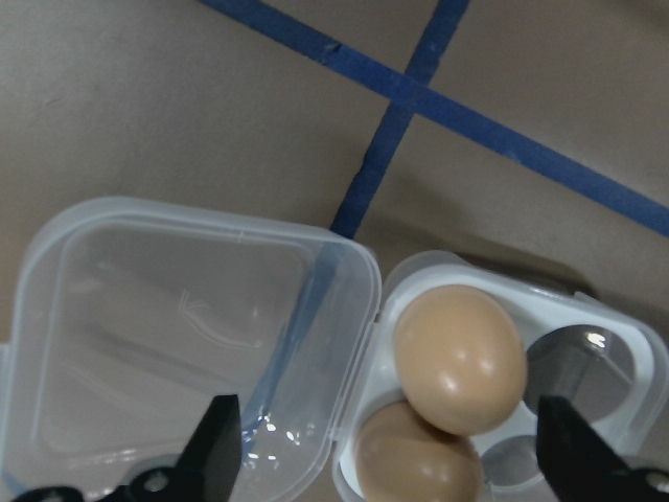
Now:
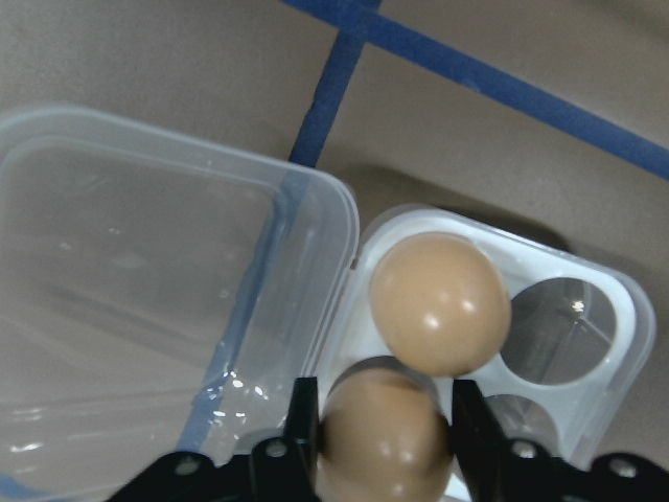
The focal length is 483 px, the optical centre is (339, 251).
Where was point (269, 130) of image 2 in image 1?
[318, 190]
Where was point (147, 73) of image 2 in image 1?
[208, 133]
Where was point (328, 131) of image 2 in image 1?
[374, 193]
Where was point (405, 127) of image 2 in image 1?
[447, 192]
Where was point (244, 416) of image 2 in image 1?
[275, 459]
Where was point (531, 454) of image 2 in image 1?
on the gripper
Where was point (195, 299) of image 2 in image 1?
[238, 345]
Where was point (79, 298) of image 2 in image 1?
[129, 339]
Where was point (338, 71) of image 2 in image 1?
[387, 139]
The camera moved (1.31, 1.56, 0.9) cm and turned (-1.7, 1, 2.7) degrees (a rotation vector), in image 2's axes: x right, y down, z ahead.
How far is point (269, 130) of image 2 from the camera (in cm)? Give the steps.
In image 1: (318, 190)
Lens distortion: small
With the camera's turn undone = (318, 190) rotated by (1.7, -1, -2.7) degrees = (306, 177)
Parallax in y = 177 - 130 = 47 px
Pixels from centre = 177 - 251 = -74 px
Depth = (focal length × move down - pixels from centre × move ahead) / parallax = (483 × 1.56 - (-74) × 0.9) / 47 = (753.48 - (-66.6)) / 47 = 820.08 / 47 = 17.4 cm
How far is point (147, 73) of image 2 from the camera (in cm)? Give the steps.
In image 1: (208, 133)
Lens distortion: small
With the camera's turn undone = (208, 133) rotated by (1.7, -1, -2.7) degrees = (192, 124)
Parallax in y = 124 - 73 = 51 px
Pixels from centre = 124 - 251 = -127 px
Depth = (focal length × move down - pixels from centre × move ahead) / parallax = (483 × 1.56 - (-127) × 0.9) / 51 = (753.48 - (-114.3)) / 51 = 867.78 / 51 = 17.0 cm
